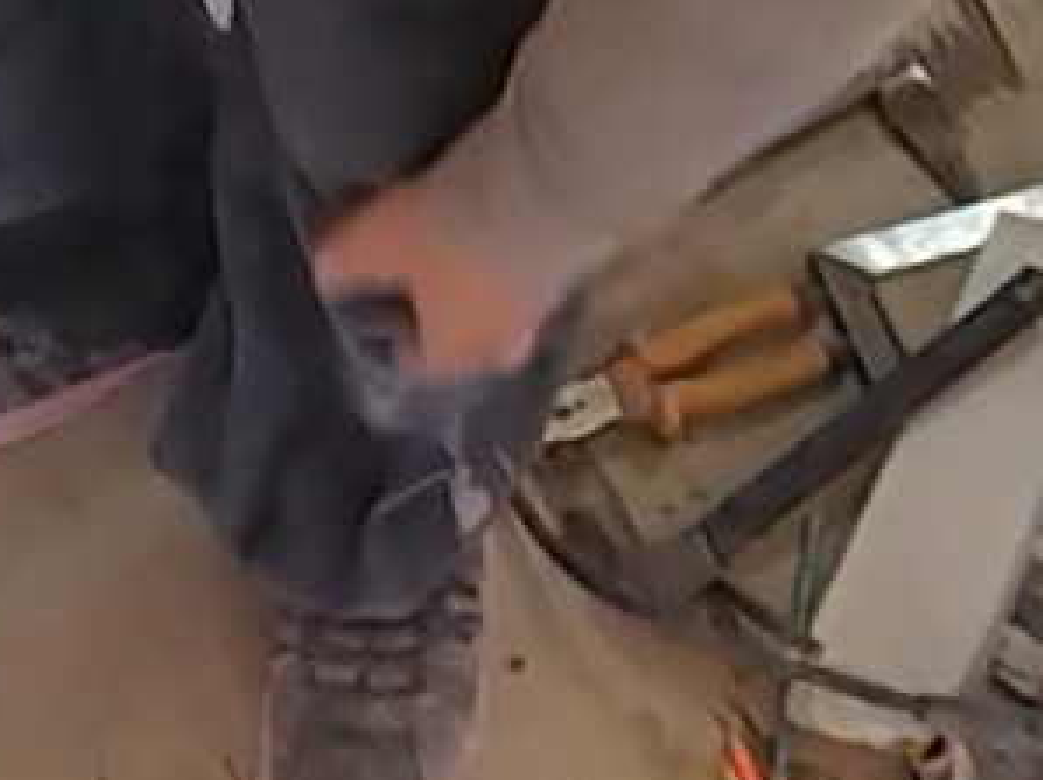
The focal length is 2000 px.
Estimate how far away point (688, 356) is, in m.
1.054
